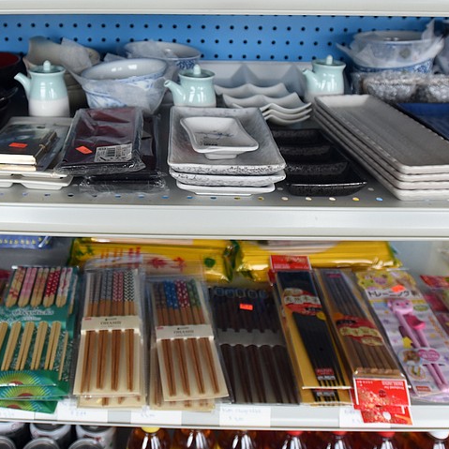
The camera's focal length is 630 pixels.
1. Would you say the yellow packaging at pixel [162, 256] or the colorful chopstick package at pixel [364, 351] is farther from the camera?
the yellow packaging
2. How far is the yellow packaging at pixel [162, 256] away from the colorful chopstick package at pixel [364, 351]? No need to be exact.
about 10 inches
